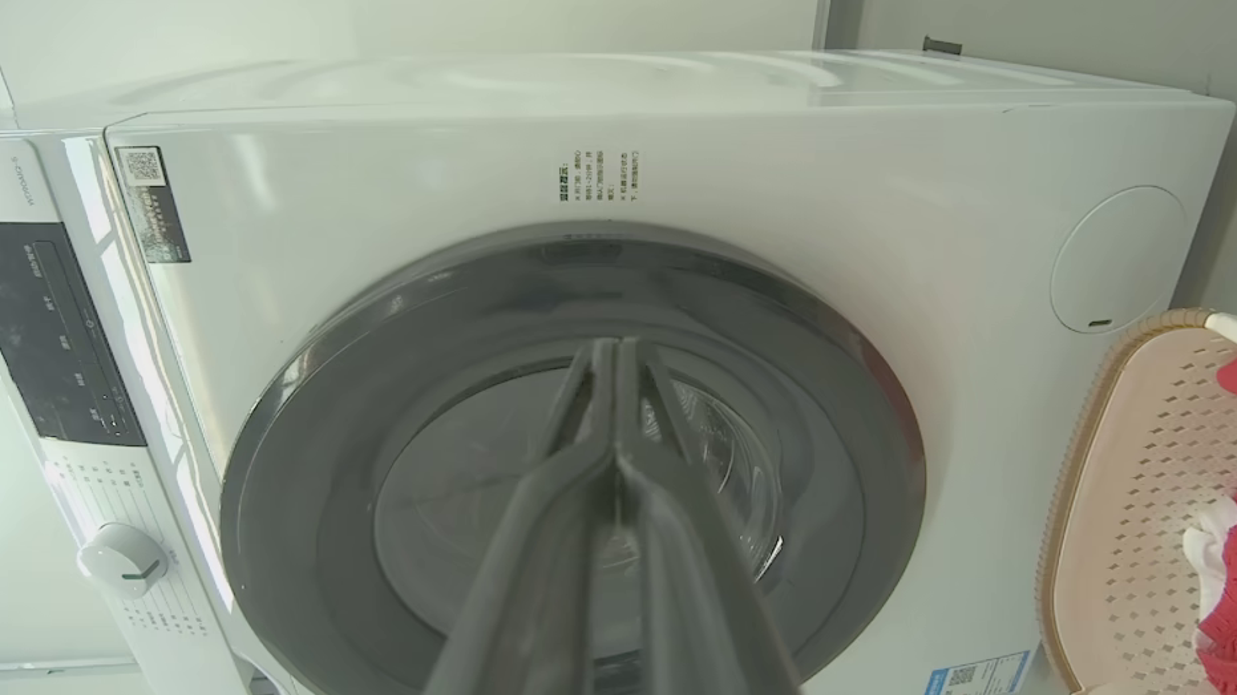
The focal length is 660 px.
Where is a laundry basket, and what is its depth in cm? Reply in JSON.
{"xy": [1168, 439], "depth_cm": 42.3}
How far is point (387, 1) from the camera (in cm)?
85.0
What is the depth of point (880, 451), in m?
0.46
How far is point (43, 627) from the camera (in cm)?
117.8
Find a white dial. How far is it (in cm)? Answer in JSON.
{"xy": [122, 561], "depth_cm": 49.5}
